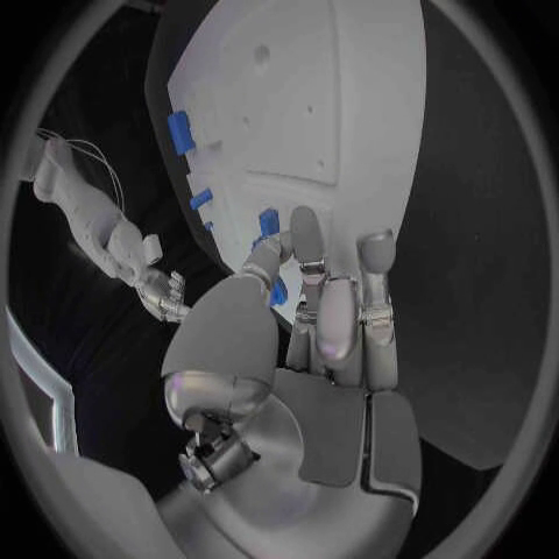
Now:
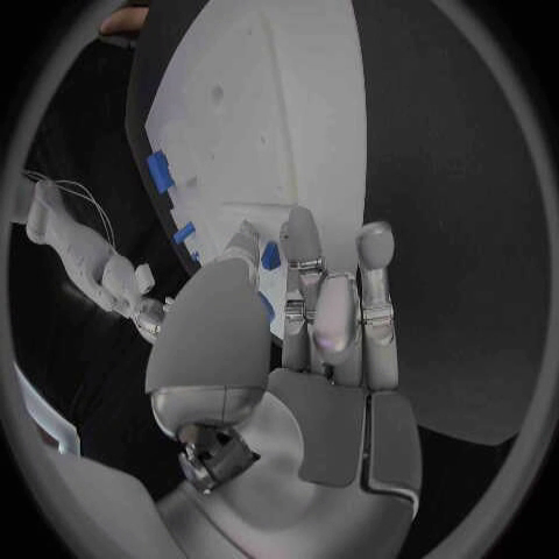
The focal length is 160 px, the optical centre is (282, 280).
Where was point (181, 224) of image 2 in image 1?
[197, 190]
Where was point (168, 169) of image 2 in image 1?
[189, 130]
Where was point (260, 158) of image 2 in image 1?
[302, 130]
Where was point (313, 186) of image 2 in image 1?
[358, 171]
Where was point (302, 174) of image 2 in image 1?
[348, 155]
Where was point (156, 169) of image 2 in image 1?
[176, 130]
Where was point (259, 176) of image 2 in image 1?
[298, 148]
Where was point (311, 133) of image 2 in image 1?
[365, 116]
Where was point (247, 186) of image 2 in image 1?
[282, 157]
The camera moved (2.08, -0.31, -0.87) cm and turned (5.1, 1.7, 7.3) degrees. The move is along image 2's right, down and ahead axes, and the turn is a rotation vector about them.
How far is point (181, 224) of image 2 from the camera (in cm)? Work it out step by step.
Match in image 1: (197, 190)
Lens distortion: too large to triangulate
Depth by eye: about 30.4 cm
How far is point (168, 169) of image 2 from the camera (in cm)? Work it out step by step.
Match in image 1: (189, 130)
Lens distortion: too large to triangulate
Depth by eye: about 21.1 cm
